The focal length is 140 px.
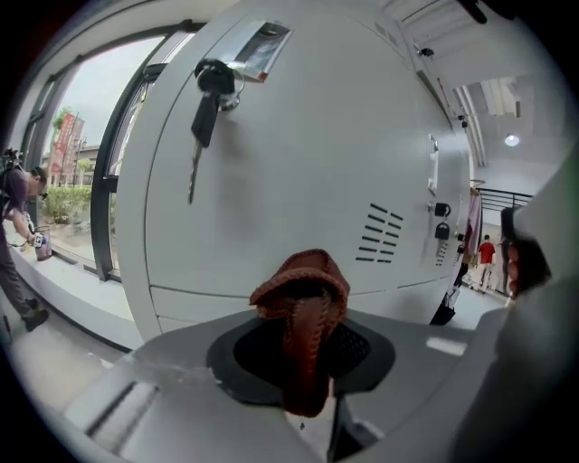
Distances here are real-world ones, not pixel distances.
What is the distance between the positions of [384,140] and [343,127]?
5.7 cm

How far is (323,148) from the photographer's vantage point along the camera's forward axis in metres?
0.093

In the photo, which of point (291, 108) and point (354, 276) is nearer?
point (291, 108)

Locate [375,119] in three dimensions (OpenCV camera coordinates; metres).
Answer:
(0.085, -0.118, 0.102)

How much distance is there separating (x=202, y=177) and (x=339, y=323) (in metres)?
0.121

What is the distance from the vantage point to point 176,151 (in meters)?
0.063

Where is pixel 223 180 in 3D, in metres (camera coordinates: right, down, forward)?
(-0.044, -0.034, 0.077)

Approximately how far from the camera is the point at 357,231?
121mm

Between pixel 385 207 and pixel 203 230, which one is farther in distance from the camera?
pixel 385 207

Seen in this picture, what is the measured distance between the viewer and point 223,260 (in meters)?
0.088

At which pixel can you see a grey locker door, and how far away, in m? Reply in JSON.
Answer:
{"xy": [307, 154], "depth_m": 0.090}

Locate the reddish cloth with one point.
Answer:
(301, 285)

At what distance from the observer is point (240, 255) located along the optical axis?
0.299 feet

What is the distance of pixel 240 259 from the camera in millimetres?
92

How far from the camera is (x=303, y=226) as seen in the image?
0.102 meters

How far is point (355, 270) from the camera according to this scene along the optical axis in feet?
0.429

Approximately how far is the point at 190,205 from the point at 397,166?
19.9 centimetres
